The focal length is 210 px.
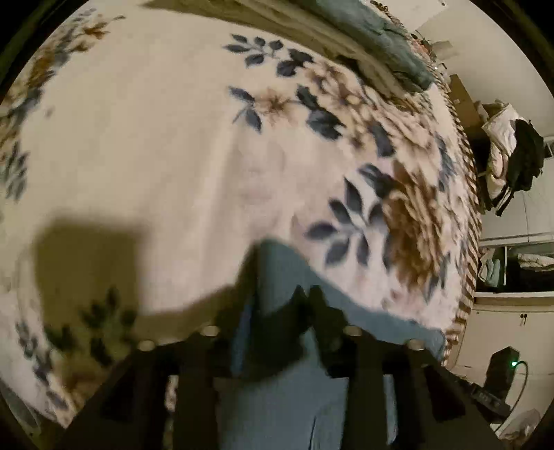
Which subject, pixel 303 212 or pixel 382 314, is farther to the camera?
pixel 382 314

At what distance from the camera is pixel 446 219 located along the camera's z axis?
24.4cm

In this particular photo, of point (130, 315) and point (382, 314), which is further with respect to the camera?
point (382, 314)

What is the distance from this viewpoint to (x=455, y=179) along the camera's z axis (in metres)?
0.282

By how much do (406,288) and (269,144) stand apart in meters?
0.193

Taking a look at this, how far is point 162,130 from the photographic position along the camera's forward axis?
4.06 inches

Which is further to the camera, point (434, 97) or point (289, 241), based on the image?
point (434, 97)

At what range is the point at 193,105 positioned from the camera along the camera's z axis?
11.0 centimetres

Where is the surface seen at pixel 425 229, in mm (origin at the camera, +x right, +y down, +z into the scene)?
(175, -9, 212)

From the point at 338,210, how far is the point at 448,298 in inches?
10.85

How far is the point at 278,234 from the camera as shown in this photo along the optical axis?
13.5cm

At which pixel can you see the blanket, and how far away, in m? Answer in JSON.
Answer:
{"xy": [145, 138], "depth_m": 0.099}

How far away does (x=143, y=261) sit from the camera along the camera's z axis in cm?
10.0

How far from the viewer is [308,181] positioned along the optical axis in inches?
5.69

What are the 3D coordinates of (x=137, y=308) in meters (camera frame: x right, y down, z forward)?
(-0.082, 0.042, 0.098)

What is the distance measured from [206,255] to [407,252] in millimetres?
191

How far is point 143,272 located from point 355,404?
116 mm

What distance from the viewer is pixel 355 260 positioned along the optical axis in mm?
163

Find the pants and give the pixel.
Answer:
(287, 397)
